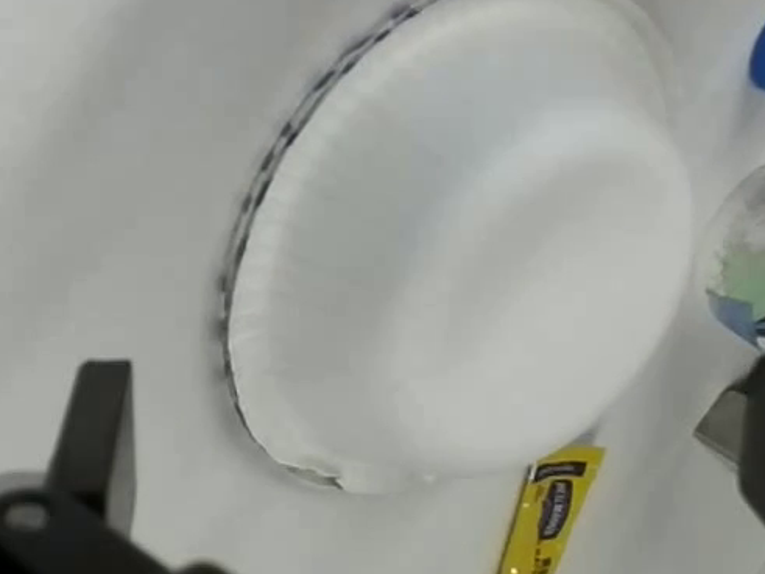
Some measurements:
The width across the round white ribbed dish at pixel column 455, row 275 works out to 12.1 centimeters.
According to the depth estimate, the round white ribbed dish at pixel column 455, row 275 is 26.8 centimeters from the camera.
